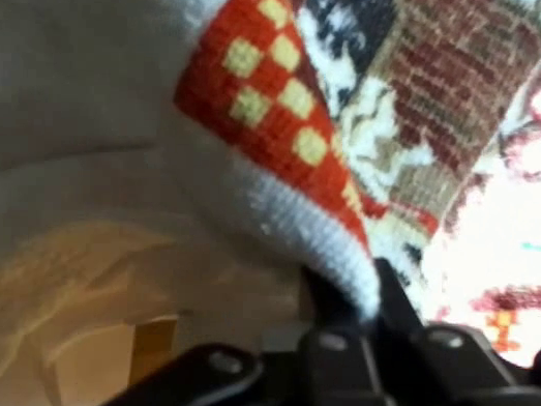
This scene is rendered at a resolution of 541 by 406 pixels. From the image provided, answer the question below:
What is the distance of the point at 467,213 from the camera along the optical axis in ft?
1.176

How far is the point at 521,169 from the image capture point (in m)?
0.356

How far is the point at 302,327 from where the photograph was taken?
14.4 centimetres

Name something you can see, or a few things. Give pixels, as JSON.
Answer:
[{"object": "towel", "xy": [44, 13]}]

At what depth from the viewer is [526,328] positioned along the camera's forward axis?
40.8cm

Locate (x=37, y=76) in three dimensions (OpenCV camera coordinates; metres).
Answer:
(-0.082, -0.044, 0.261)

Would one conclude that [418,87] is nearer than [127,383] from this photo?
Yes

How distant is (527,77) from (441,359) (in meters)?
0.233

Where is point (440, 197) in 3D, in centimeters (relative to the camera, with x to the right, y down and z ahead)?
(7.5, -0.2, 34.3)

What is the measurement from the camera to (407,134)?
1.058 feet

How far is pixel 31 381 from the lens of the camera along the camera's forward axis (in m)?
0.340

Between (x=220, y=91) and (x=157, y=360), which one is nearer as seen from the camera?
(x=220, y=91)

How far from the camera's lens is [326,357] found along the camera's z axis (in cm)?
12.4

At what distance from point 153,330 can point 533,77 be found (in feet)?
0.653

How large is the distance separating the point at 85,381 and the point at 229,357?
25.1 cm

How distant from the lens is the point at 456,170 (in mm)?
340

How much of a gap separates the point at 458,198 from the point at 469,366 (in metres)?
0.236

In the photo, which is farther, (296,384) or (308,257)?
(308,257)
